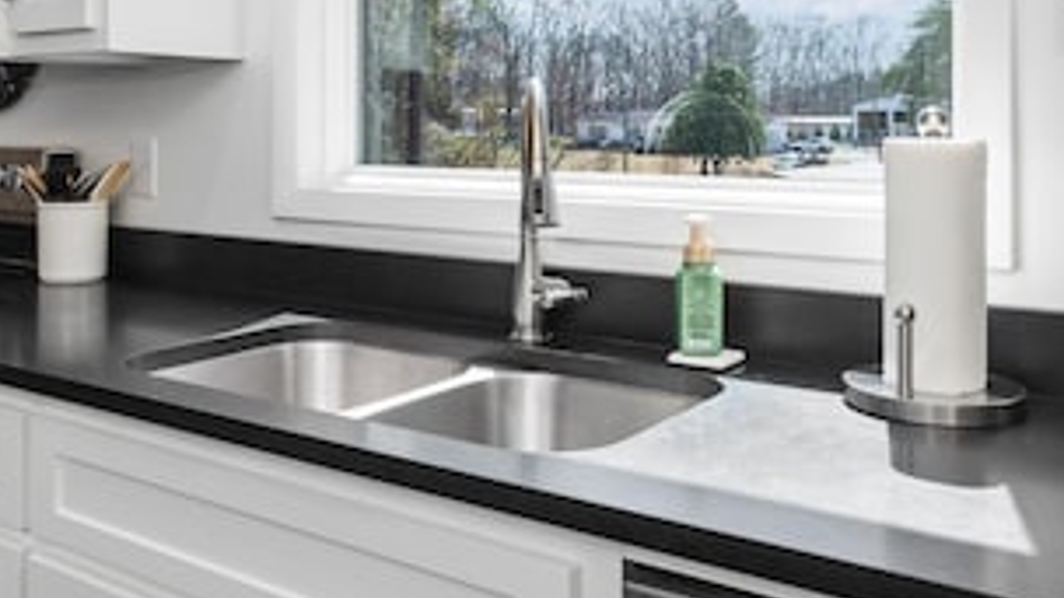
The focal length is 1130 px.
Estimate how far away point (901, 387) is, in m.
1.283
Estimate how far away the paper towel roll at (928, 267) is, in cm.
128.8
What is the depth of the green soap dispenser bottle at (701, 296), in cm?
155.7
